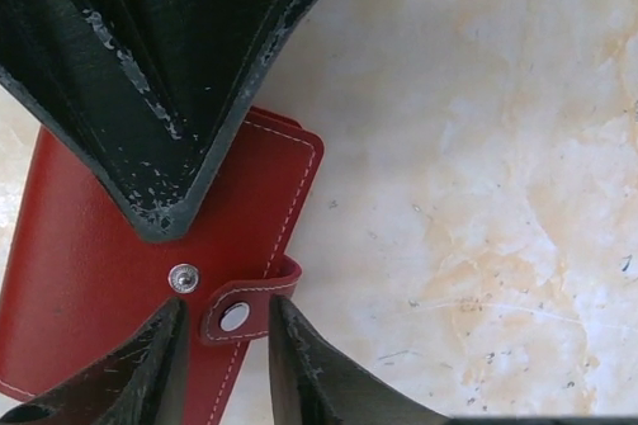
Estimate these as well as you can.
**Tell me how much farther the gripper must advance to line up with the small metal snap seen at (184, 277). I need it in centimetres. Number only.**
1

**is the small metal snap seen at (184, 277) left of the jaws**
yep

